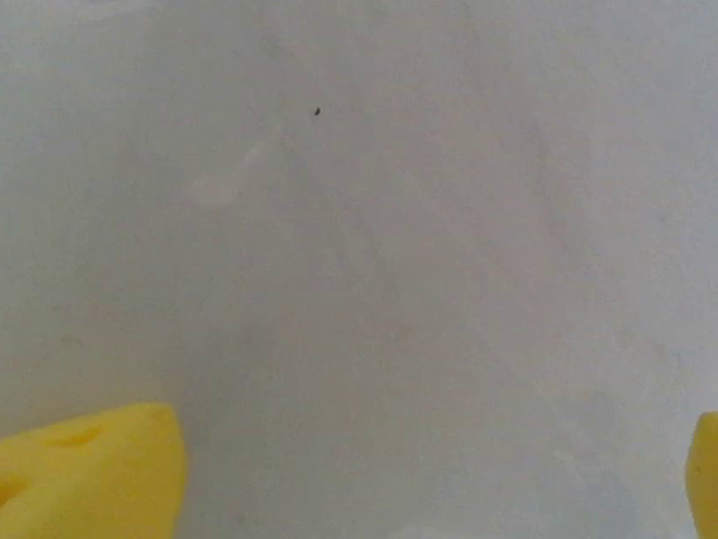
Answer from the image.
How far apart are the point at (x=408, y=384) and the point at (x=529, y=276) in real space, point to point? Give it in mm. Answer in a sentence.
Going straight from the point at (x=408, y=384) to the point at (x=529, y=276) covers 29 millimeters.
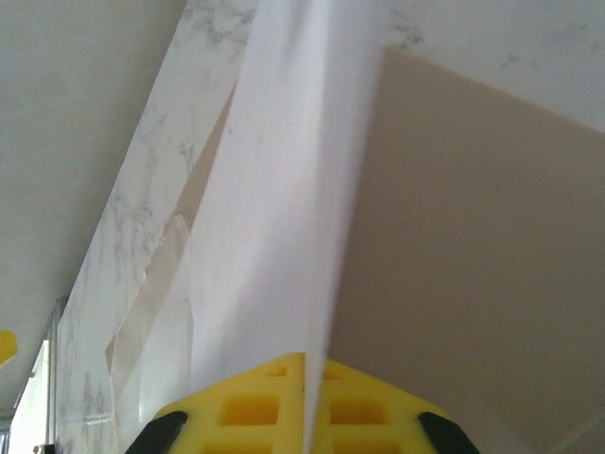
How far apart are the point at (x=348, y=311) and the folder at (x=473, y=236) in real space, point to point? Give it in mm. Answer in a sentence.
Going straight from the point at (x=348, y=311) to the folder at (x=473, y=236) covers 56 millimeters.
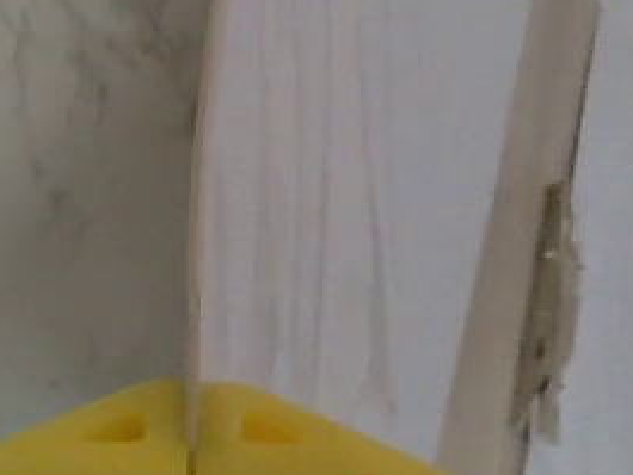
How far apart are the white sheet at (x=380, y=51) and the point at (x=462, y=218) in real space, point to point? Give it in mm. Answer in a sentence.
Going straight from the white sheet at (x=380, y=51) to the point at (x=462, y=218) covers 65 millimeters.
